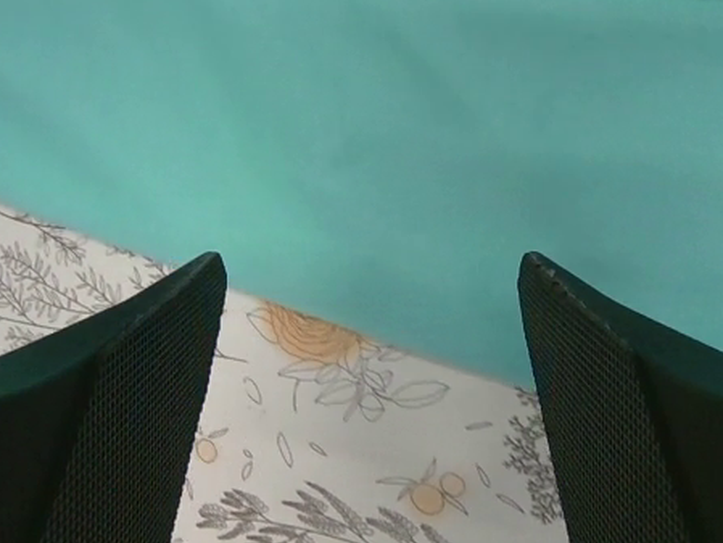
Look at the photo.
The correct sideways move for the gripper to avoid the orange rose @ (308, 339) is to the right.
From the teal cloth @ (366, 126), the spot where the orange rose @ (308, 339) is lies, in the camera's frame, 2.1 centimeters left, 7.6 centimeters down and 0.9 centimeters forward.
